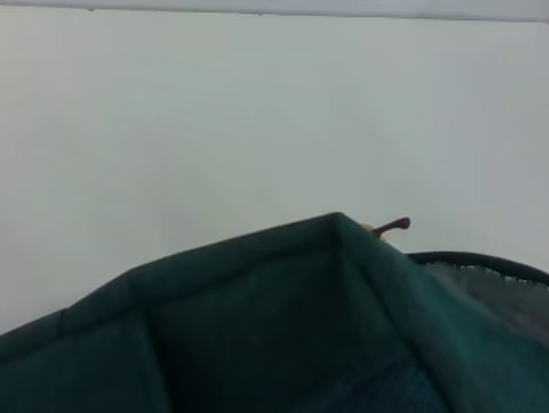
The surface at (193, 24) is how far from the camera? Answer: around 57.9 centimeters
Can you tell if the surface at (16, 181) is closer to the camera than the surface at (314, 184)? True or false? Answer: true
What's the camera depth reading for the surface at (100, 30)? Answer: around 52.6 centimeters
